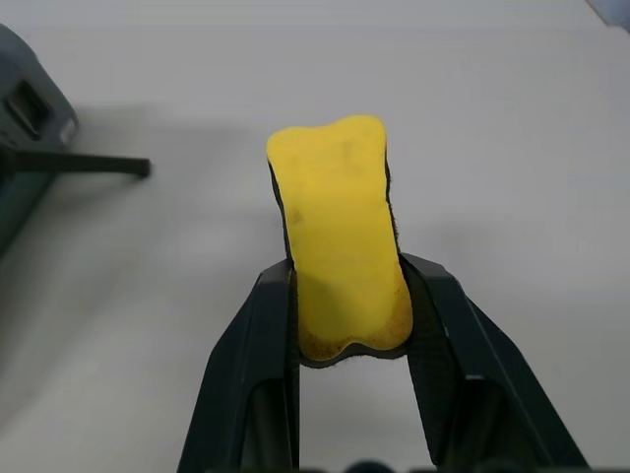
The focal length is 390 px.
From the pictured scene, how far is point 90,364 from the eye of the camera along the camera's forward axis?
187mm

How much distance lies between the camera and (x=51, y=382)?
0.598ft

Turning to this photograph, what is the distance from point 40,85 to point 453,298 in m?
0.288

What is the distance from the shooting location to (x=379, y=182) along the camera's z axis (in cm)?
9.9

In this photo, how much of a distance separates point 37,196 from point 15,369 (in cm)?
12.3

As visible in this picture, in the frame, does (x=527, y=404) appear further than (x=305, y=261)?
No

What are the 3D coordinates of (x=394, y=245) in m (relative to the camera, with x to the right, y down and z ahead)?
(0.020, 0.002, 0.093)

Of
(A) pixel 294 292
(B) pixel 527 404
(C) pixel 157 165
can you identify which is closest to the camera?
(B) pixel 527 404

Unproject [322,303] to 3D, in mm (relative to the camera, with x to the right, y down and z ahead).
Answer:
(3, 15, 89)

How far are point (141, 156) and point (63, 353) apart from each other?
14.6cm

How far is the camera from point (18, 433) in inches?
6.65

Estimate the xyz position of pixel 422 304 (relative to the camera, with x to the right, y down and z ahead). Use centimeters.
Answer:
(2.4, 1.4, 8.1)

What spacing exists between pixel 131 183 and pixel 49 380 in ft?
0.435

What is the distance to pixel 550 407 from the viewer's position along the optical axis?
0.193ft

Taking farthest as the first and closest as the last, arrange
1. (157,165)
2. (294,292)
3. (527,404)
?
(157,165)
(294,292)
(527,404)

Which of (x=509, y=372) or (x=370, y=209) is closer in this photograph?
(x=509, y=372)

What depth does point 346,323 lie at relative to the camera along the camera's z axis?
3.39 inches

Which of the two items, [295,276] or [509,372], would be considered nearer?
[509,372]

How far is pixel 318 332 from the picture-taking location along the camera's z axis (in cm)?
8.7

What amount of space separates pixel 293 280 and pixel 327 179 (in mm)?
29

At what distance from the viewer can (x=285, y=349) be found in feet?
0.215

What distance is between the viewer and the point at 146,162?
25.7cm
